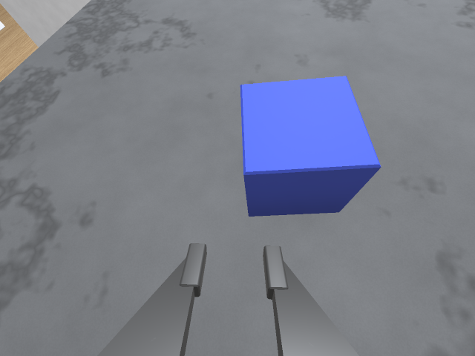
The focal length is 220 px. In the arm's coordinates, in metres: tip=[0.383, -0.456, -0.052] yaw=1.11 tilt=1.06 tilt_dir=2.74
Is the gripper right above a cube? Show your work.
Cube: at (303, 147)
Where the gripper would land if it went straight down: (240, 260)
Offset right in the image ≈ 0.030 m
Offset up in the image ≈ 0.038 m
Image right, in the arm's axes = (cos(yaw), sin(yaw)) = (cos(1.11), sin(1.11)) = (0.445, 0.896)
Image up, in the arm's axes = (-sin(yaw), cos(yaw)) = (-0.896, 0.445)
Move = offset right × image right + offset up × image up = 0.030 × (0.445, 0.896) + 0.038 × (-0.896, 0.445) = (-0.021, 0.044) m
New position = tip + move = (0.383, -0.456) + (-0.021, 0.044) = (0.362, -0.412) m
Distance to move = √((-0.021)² + 0.044²) = 0.049 m
Lined up (within 0.02 m)? 0.049 ≥ 0.02, so no
